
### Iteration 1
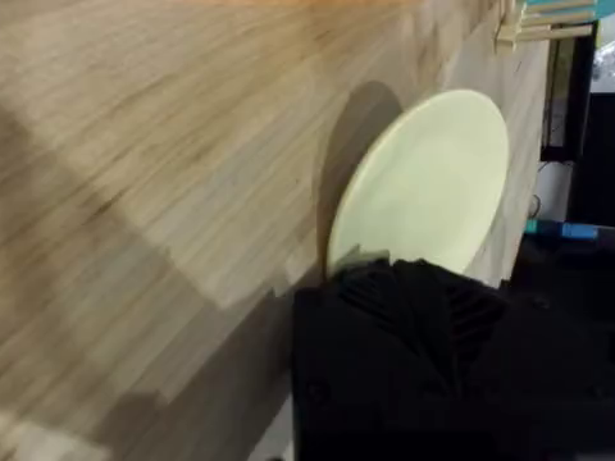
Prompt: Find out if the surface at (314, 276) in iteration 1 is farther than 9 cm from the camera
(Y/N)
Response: Y.


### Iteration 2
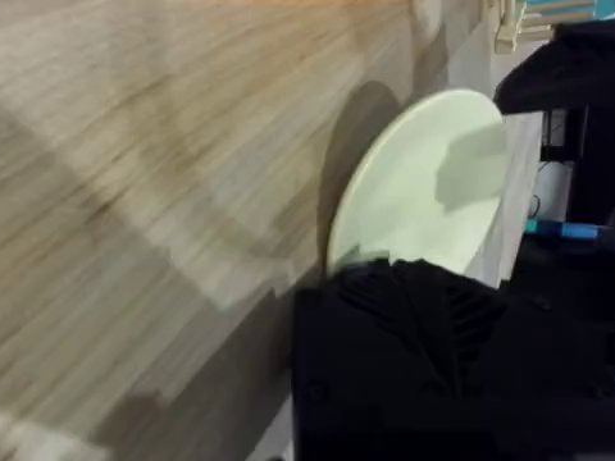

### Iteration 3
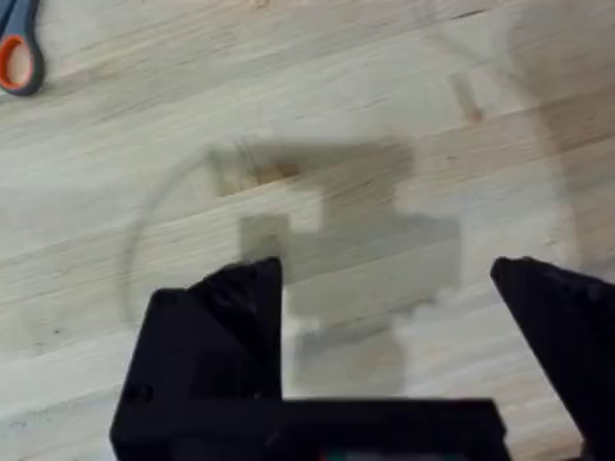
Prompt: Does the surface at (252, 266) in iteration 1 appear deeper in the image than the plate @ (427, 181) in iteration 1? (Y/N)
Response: N.

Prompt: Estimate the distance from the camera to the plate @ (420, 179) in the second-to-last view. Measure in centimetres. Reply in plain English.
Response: The plate @ (420, 179) in the second-to-last view sits about 19.9 cm away.

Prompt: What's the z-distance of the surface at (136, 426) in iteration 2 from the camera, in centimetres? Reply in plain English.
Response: It's 10.9 cm away.

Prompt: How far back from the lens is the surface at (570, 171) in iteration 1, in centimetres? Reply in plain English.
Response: That's 233.6 cm.

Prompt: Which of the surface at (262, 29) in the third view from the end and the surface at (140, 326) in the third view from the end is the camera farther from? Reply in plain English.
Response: It's the surface at (262, 29) in the third view from the end.

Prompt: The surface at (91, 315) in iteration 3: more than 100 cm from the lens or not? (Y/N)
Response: N.

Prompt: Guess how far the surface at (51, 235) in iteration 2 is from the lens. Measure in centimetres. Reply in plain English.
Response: It's roughly 8.5 cm from the lens.

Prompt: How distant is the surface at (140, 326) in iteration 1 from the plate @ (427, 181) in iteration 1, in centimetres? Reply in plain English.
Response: It comes to 13.6 cm.

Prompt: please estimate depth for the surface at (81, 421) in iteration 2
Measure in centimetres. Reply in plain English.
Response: I'd say 9.5 cm.

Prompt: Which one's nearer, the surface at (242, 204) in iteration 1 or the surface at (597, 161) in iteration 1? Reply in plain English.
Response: The surface at (242, 204) in iteration 1 is nearer.

